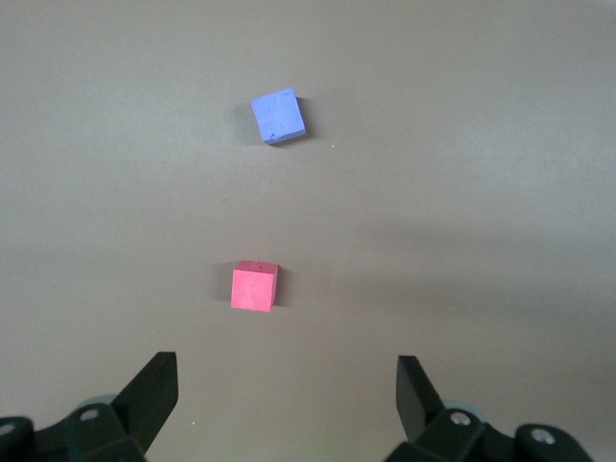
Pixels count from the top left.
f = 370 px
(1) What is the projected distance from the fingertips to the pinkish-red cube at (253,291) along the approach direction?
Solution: I'd say 38.3 cm.
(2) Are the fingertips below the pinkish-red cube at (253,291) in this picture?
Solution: Yes.
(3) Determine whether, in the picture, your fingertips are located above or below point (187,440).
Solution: In the picture, the fingertips are above point (187,440).
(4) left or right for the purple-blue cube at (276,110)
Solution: Left, no doubt.
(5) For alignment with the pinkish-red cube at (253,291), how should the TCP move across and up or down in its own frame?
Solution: Move 7.5 cm to the left and 5.4 cm down.
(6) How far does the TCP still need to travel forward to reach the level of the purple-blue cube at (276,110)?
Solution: Looks like 36.5 cm.
